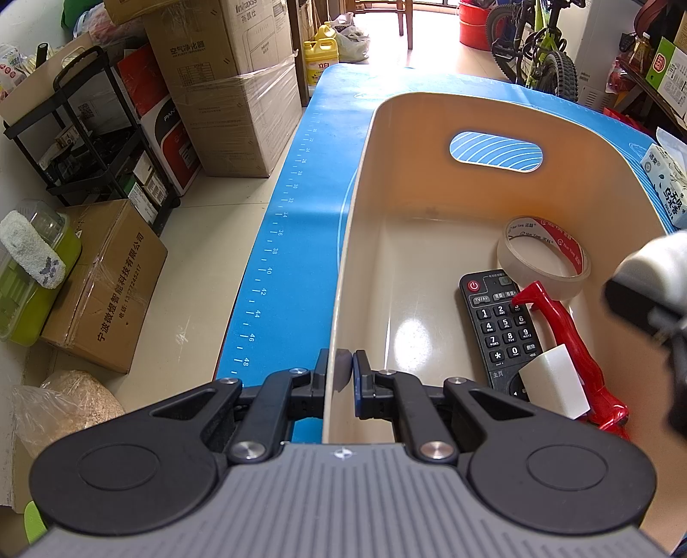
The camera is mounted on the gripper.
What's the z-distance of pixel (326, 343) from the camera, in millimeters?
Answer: 229 mm
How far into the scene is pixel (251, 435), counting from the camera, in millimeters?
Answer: 62 mm
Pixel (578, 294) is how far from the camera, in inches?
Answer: 8.4 in
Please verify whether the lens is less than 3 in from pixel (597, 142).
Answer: no
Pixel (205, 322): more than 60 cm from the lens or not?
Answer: yes
